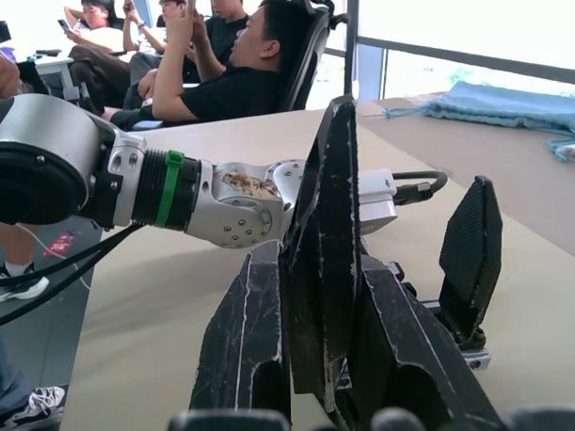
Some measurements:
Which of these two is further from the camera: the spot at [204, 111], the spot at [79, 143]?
The spot at [204, 111]
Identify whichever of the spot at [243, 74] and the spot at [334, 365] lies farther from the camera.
The spot at [243, 74]
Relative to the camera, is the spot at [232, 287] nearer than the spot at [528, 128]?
Yes
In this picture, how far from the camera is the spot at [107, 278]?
~0.315 m
